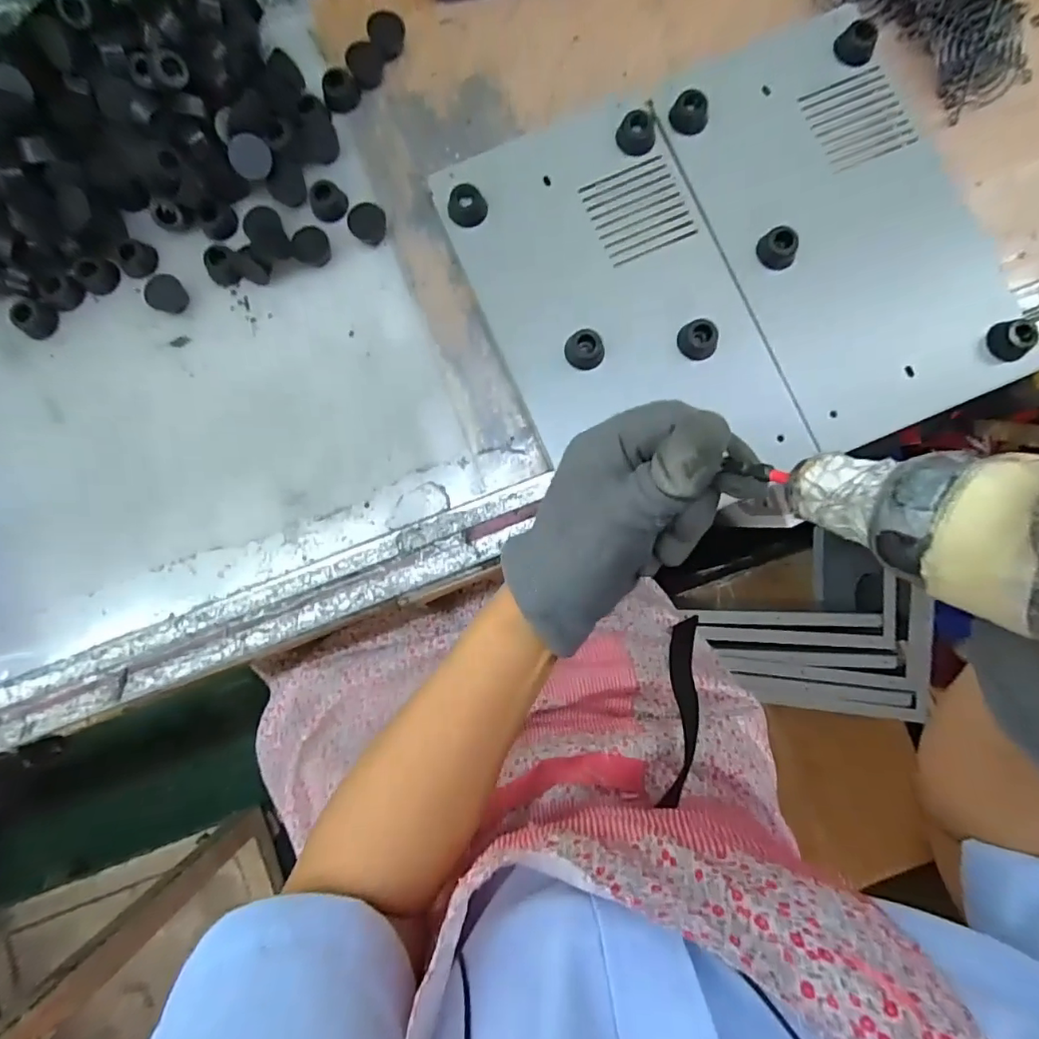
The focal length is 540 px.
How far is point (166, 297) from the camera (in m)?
0.35
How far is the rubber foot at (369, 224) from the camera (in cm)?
35.6
